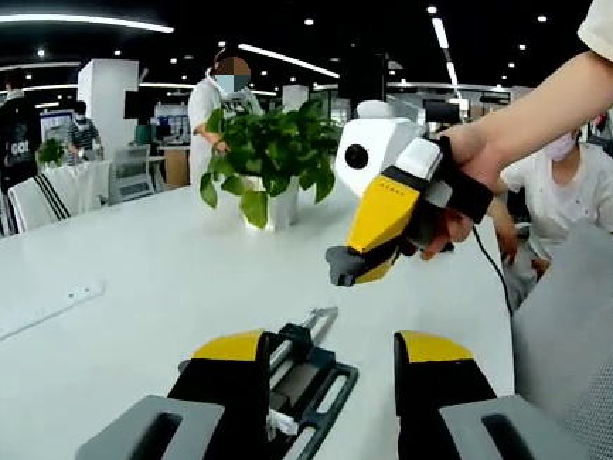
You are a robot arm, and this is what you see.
Depth of the vise at x=309, y=387 from the viewer? Answer in centimeters. Digits only.
24.9
distance camera the spot at pixel x=356, y=140
Answer in centimeters. Digits only.
24.9
Estimate the real-world distance between the spot at pixel x=551, y=361 and the vise at x=309, y=387. Answer in centimeters. Digits only.
25.6
The spot at pixel x=320, y=194 and the spot at pixel x=424, y=167: which is further from the camera?
spot at pixel x=320, y=194
Next: the spot at pixel x=559, y=363 or the spot at pixel x=429, y=14, which is closer to the camera?
spot at pixel x=559, y=363
Next, the distance between the spot at pixel x=429, y=14 and the spot at pixel x=356, y=140. Answer in centimeters. Digits only.
463.5
